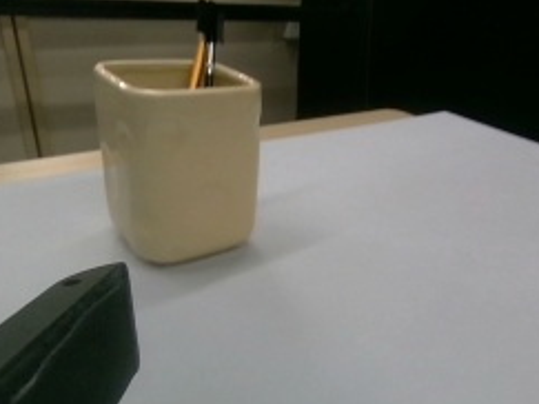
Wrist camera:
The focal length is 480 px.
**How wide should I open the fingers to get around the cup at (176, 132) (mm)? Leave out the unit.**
96

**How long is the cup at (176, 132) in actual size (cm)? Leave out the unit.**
13.6

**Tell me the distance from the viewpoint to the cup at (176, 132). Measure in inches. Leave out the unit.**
10.2

